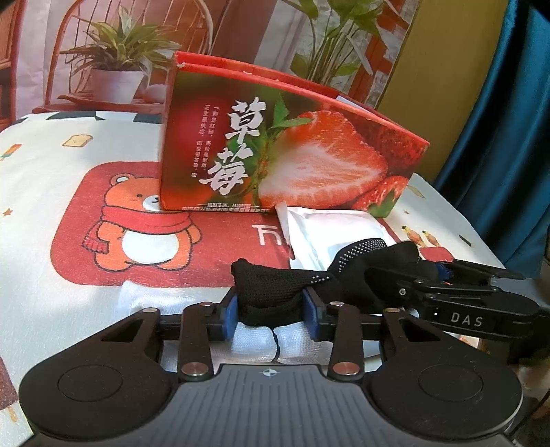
what's the real distance the spot at (88, 206) to the spot at (119, 293)
I need it in centimeters.
10.6 centimeters

What is the depth value of the spot at (221, 37)? I need it in centimeters.
48.8 centimeters

Let me know whether the spot at (369, 102) is farther from the camera than 40 centimeters. Return a boolean.
true

Say the depth of the spot at (148, 55). I need it in centimeters.
42.6 centimeters

